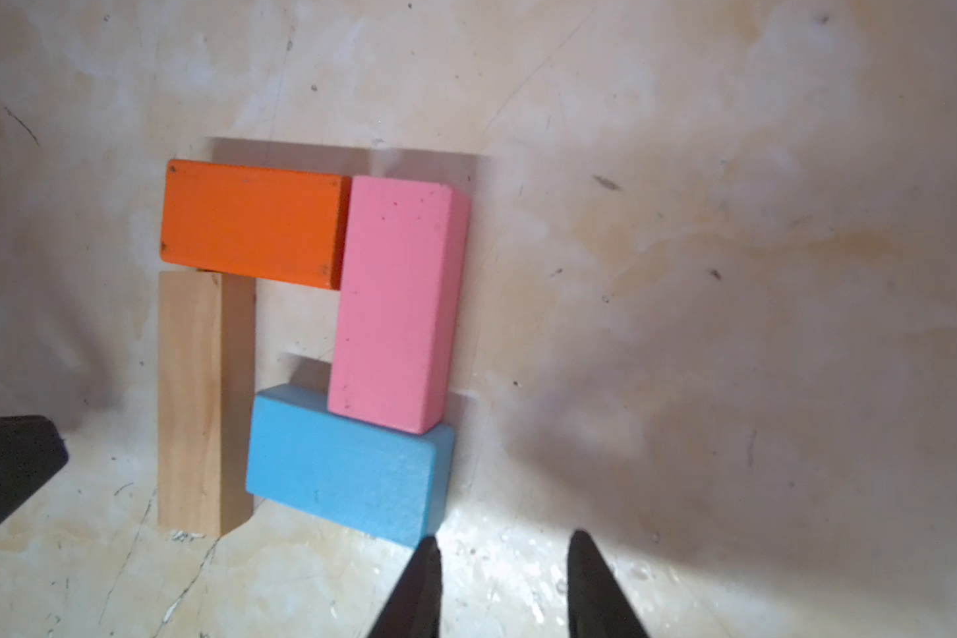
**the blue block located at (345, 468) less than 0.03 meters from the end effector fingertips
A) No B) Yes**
A

